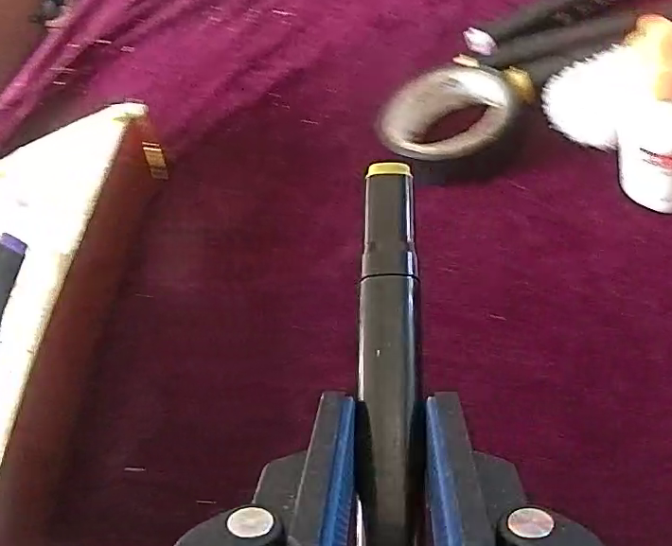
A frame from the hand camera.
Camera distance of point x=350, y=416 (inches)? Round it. approximately 4in
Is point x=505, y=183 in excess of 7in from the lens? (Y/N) Y
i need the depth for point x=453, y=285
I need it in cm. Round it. approximately 21cm
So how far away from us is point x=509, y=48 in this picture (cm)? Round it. approximately 24cm
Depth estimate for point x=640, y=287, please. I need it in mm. approximately 174mm
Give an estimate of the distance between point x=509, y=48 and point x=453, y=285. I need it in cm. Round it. approximately 12cm
